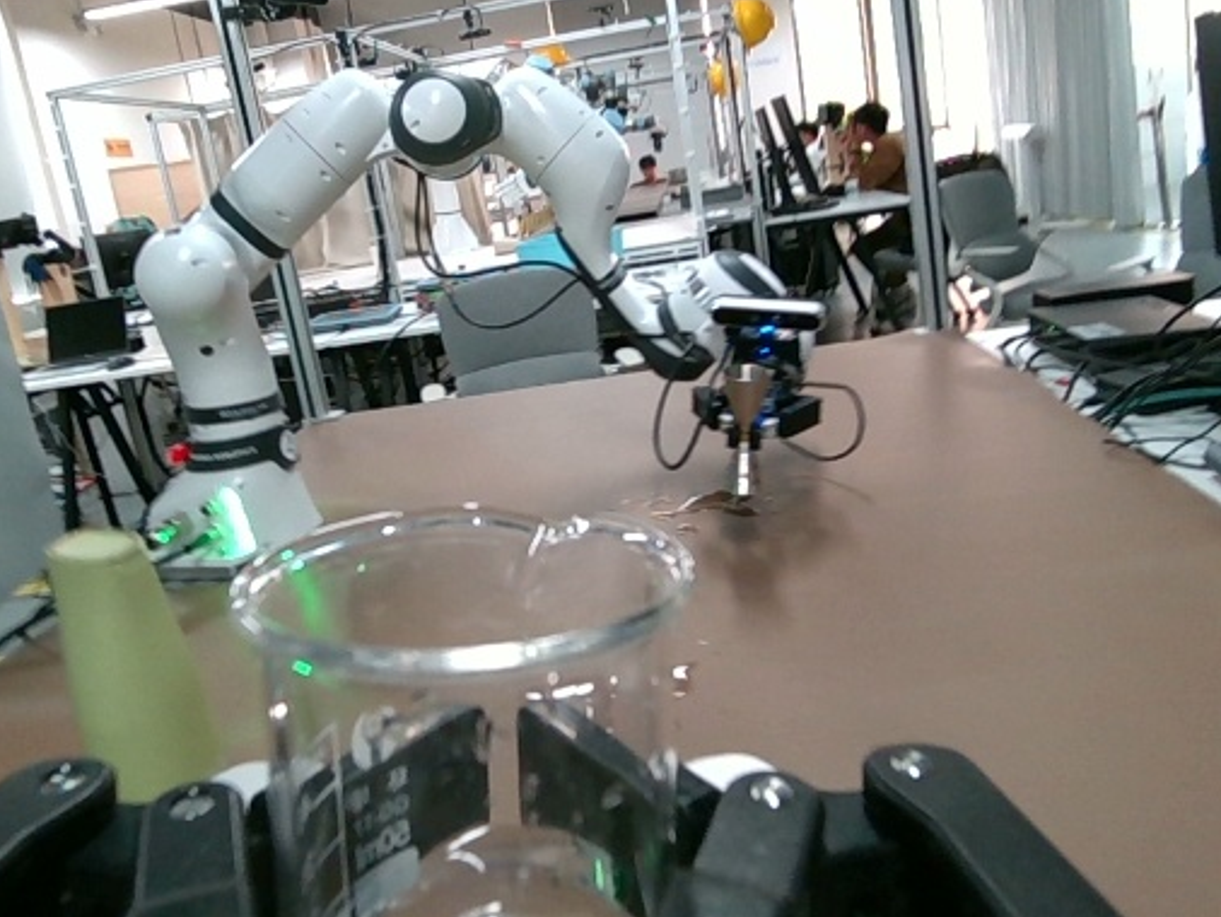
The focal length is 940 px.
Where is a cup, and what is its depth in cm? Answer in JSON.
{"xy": [474, 780], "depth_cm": 9.4}
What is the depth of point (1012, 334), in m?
1.538
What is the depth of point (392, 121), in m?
1.048
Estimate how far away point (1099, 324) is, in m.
1.335
